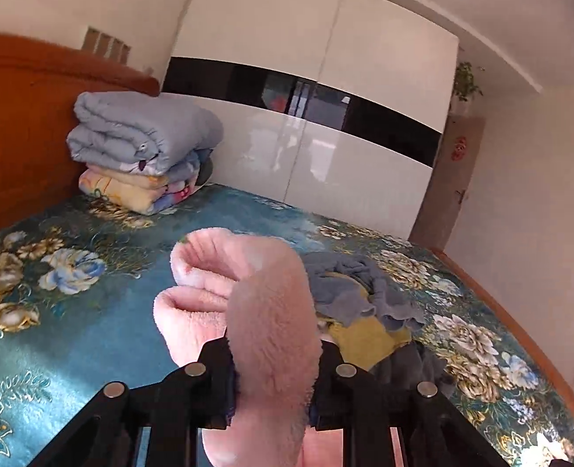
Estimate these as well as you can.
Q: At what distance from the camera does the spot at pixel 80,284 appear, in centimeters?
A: 46.5 centimeters
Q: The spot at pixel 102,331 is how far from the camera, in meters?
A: 0.382 meters
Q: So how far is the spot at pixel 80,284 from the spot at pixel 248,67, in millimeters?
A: 1714 millimeters
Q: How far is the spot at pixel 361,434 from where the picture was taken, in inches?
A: 2.1 inches
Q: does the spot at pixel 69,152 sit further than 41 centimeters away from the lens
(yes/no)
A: Yes
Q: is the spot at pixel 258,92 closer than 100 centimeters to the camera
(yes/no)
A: No
